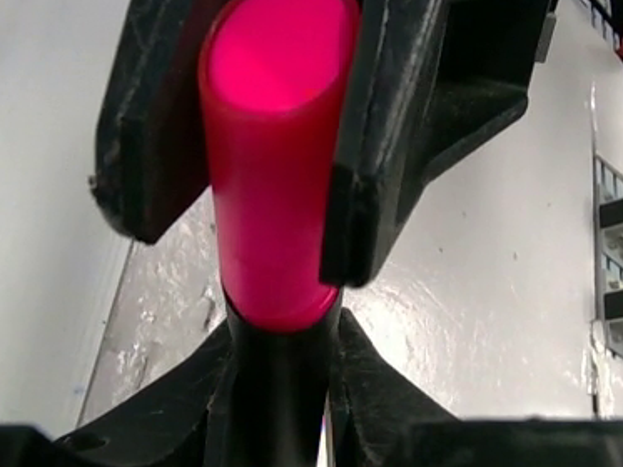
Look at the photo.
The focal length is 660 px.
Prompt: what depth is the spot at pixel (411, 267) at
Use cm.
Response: about 48.5 cm

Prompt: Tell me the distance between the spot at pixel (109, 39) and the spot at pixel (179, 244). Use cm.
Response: about 11.7 cm

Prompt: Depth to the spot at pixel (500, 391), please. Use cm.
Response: about 51.9 cm

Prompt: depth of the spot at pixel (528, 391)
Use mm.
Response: about 547 mm

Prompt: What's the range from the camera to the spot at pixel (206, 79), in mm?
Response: about 69 mm

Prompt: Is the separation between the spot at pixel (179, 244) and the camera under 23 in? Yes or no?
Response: yes

